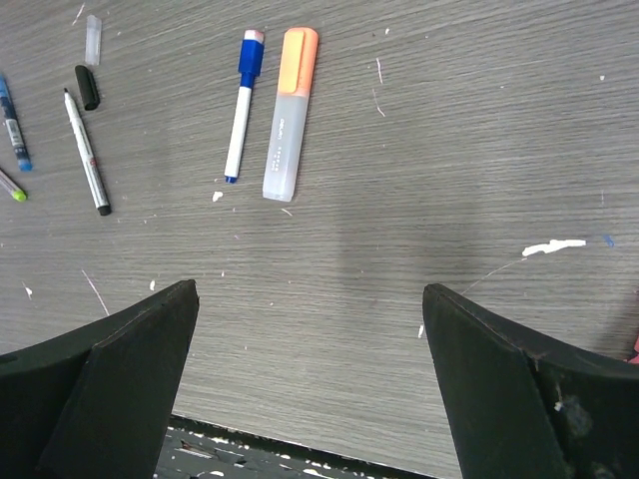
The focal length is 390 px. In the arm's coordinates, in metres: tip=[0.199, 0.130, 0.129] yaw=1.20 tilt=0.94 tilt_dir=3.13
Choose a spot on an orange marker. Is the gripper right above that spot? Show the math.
Orange marker: at (296, 67)
Going straight down, the gripper lands at: (389, 268)
Offset right in the image ≈ -0.058 m
Offset up in the image ≈ 0.134 m
Image right, in the arm's axes = (cos(yaw), sin(yaw)) = (cos(1.20), sin(1.20)) = (0.362, 0.932)
Image up, in the arm's axes = (-sin(yaw), cos(yaw)) = (-0.932, 0.362)
Move = offset right · image right + offset up · image up = -0.058 · (0.362, 0.932) + 0.134 · (-0.932, 0.362) = (-0.146, -0.006) m
Target = tip + move = (0.199, 0.130) + (-0.146, -0.006) = (0.053, 0.124) m
Length of the move = √((-0.146)² + (-0.006)²) = 0.146 m
Lined up (within 0.02 m)? 0.146 ≥ 0.02, so no
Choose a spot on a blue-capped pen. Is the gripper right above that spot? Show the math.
Blue-capped pen: at (252, 52)
Going straight down, the gripper lands at: (389, 268)
Offset right in the image ≈ -0.096 m
Offset up in the image ≈ 0.154 m
Image right, in the arm's axes = (cos(yaw), sin(yaw)) = (cos(1.20), sin(1.20)) = (0.362, 0.932)
Image up, in the arm's axes = (-sin(yaw), cos(yaw)) = (-0.932, 0.362)
Move = offset right · image right + offset up · image up = -0.096 · (0.362, 0.932) + 0.154 · (-0.932, 0.362) = (-0.178, -0.034) m
Target = tip + move = (0.199, 0.130) + (-0.178, -0.034) = (0.021, 0.096) m
Length of the move = √((-0.178)² + (-0.034)²) = 0.181 m
Lined up (within 0.02 m)? 0.181 ≥ 0.02, so no
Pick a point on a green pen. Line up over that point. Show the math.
Green pen: at (16, 192)
Going straight down, the gripper lands at: (389, 268)
Offset right in the image ≈ -0.400 m
Offset up in the image ≈ 0.070 m
Image right, in the arm's axes = (cos(yaw), sin(yaw)) = (cos(1.20), sin(1.20)) = (0.362, 0.932)
Image up, in the arm's axes = (-sin(yaw), cos(yaw)) = (-0.932, 0.362)
Move = offset right · image right + offset up · image up = -0.400 · (0.362, 0.932) + 0.070 · (-0.932, 0.362) = (-0.210, -0.347) m
Target = tip + move = (0.199, 0.130) + (-0.210, -0.347) = (-0.011, -0.217) m
Length of the move = √((-0.210)² + (-0.347)²) = 0.406 m
Lined up before the move (within 0.02 m)? 0.406 ≥ 0.02, so no
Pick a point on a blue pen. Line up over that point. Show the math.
Blue pen: at (16, 142)
Going straight down, the gripper lands at: (389, 268)
Offset right in the image ≈ -0.397 m
Offset up in the image ≈ 0.122 m
Image right, in the arm's axes = (cos(yaw), sin(yaw)) = (cos(1.20), sin(1.20)) = (0.362, 0.932)
Image up, in the arm's axes = (-sin(yaw), cos(yaw)) = (-0.932, 0.362)
Move = offset right · image right + offset up · image up = -0.397 · (0.362, 0.932) + 0.122 · (-0.932, 0.362) = (-0.257, -0.326) m
Target = tip + move = (0.199, 0.130) + (-0.257, -0.326) = (-0.058, -0.196) m
Length of the move = √((-0.257)² + (-0.326)²) = 0.415 m
Lined up before the move (within 0.02 m)? 0.415 ≥ 0.02, so no
